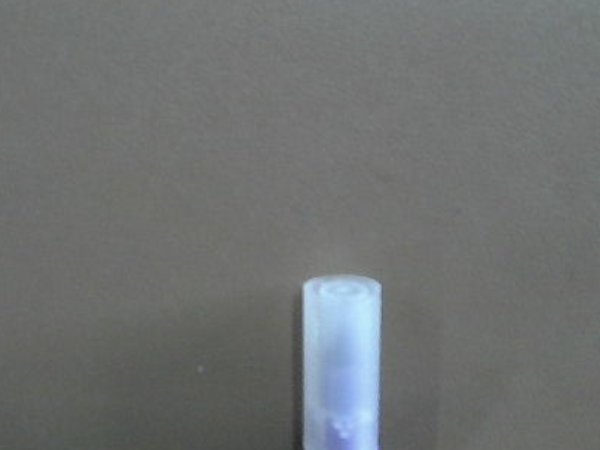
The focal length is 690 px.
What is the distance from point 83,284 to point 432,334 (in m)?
0.07

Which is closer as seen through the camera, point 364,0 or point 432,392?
point 364,0

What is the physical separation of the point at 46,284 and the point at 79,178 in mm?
24

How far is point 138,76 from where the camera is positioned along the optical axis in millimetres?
134

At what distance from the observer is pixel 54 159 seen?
0.448 feet

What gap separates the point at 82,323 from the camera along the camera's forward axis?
14.5 centimetres

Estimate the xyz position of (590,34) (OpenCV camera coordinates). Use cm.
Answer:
(5.8, -3.8, 13.6)

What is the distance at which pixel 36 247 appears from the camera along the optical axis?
0.14 metres

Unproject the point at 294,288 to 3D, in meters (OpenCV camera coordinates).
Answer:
(-0.001, 0.013, 0.145)

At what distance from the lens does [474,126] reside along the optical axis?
0.14 meters

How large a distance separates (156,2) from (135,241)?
0.159 feet

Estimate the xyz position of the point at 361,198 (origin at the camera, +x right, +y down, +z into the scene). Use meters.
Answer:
(0.013, -0.006, 0.141)

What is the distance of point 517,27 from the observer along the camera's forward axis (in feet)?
0.44

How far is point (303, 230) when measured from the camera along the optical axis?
143 mm

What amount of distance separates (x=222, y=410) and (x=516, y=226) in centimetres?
7.4

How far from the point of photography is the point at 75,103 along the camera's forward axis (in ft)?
0.44

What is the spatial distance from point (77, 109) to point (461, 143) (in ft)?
0.25

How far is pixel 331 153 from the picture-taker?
0.14 m

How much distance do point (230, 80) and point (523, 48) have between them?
0.06m
